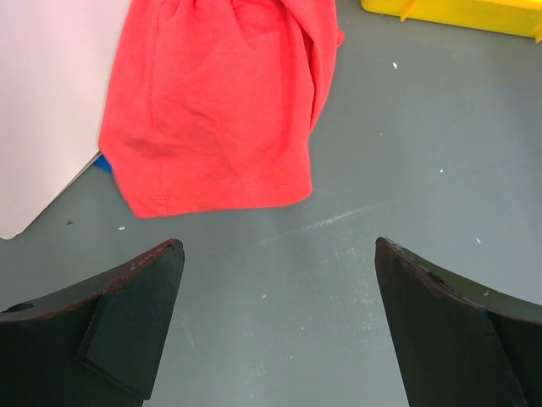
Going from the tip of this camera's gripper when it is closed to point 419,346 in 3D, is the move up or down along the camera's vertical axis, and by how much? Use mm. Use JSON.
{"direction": "down", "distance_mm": 25}

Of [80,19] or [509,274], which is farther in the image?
[509,274]

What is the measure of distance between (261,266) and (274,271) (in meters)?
0.012

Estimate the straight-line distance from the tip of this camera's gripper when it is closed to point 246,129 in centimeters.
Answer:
11.0

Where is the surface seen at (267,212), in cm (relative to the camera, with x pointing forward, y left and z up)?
(26.8, 0.7, -0.7)

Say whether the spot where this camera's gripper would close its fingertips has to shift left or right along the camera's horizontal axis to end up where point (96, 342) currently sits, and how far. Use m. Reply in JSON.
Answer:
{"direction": "left", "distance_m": 0.045}

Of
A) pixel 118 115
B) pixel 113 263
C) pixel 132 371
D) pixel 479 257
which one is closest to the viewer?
pixel 132 371

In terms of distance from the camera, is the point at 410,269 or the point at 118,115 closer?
the point at 410,269

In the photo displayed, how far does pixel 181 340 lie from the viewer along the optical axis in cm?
24.4

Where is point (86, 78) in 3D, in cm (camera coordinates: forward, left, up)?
(23.9, 13.7, 9.1)

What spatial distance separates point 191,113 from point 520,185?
310 mm

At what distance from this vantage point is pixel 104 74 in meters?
0.239

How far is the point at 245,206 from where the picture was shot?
0.262 metres

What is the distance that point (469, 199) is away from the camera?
30.3 centimetres

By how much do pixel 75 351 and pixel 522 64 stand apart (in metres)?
0.432

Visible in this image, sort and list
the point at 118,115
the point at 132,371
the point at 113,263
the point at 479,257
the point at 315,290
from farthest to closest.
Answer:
the point at 479,257, the point at 315,290, the point at 113,263, the point at 118,115, the point at 132,371

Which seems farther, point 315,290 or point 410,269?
point 315,290

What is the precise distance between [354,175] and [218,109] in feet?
0.436

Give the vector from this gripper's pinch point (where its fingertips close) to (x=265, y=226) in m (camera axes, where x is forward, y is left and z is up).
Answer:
(0.117, 0.009, 0.001)

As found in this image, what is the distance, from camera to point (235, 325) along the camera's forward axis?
0.827 feet

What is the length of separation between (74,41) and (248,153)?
0.150 metres

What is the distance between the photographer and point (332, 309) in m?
0.267

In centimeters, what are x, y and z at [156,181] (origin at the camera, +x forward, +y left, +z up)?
(23.3, 8.4, 1.6)

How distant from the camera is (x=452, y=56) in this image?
319mm

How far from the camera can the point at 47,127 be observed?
0.235m

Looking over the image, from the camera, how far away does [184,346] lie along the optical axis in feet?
0.799

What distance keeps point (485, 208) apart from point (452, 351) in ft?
0.890
